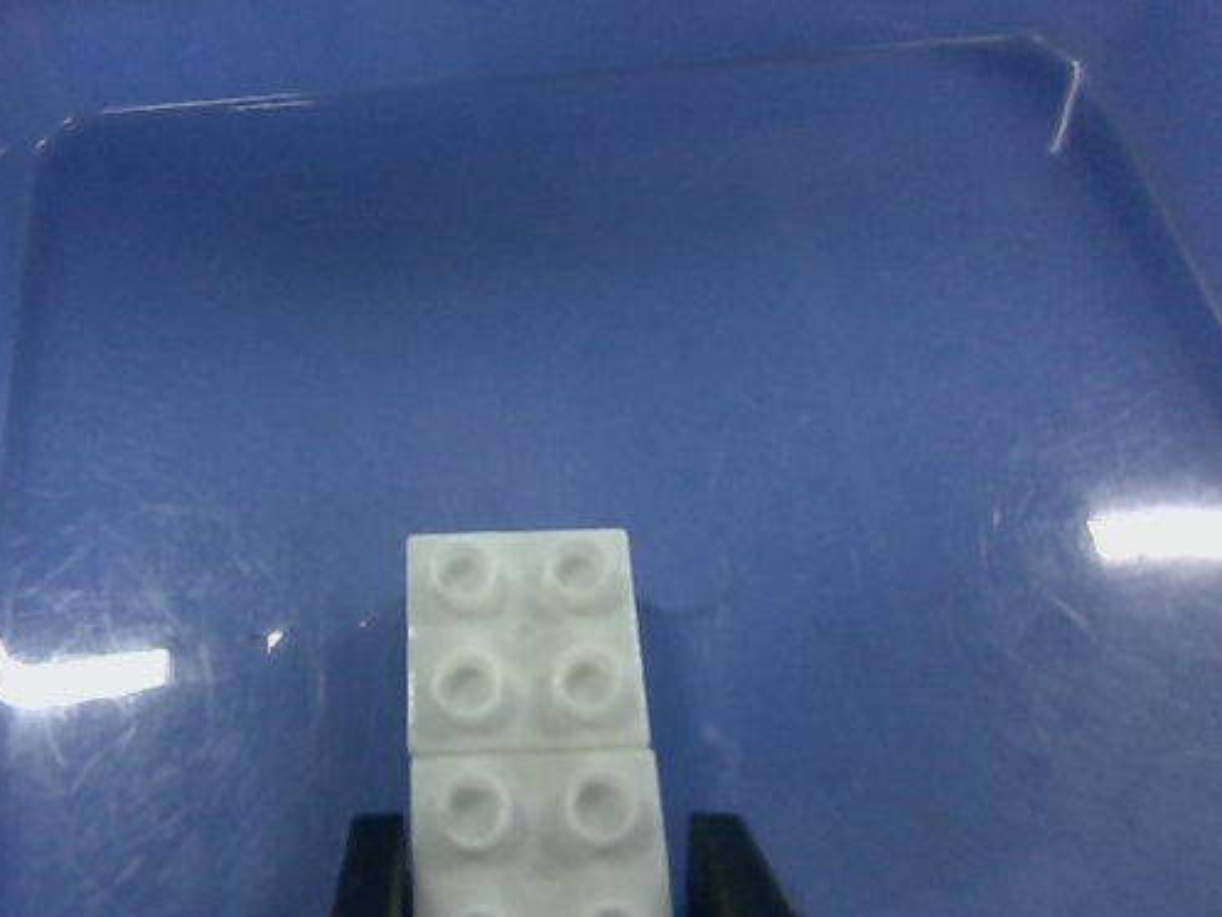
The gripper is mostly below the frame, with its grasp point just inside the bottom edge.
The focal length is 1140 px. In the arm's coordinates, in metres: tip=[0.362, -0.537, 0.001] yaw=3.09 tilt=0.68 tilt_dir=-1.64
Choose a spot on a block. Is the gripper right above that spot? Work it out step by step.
Block: pixel (524, 662)
Spot straight below the gripper: (546, 883)
Error right in the image ≈ -0.003 m
Error up in the image ≈ 0.024 m
Image right, in the arm's axes = (cos(yaw), sin(yaw)) = (cos(3.09), sin(3.09)) = (-0.999, 0.052)
Image up, in the arm's axes = (-sin(yaw), cos(yaw)) = (-0.052, -0.999)
Move = error right × image right + error up × image up = -0.003 × (-0.999, 0.052) + 0.024 × (-0.052, -0.999) = (0.002, -0.024) m
Target = tip + move = (0.362, -0.537) + (0.002, -0.024) = (0.364, -0.561) m
Length of the move = √(0.002² + (-0.024)²) = 0.024 m
Lined up (within 0.02 m)? 0.024 ≥ 0.02, so no
